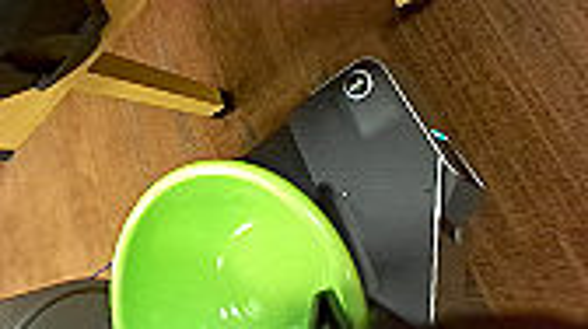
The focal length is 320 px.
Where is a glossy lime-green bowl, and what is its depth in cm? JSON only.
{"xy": [232, 250], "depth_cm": 17.1}
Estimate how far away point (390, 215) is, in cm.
51.4
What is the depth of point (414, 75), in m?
0.785
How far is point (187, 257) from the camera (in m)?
0.161
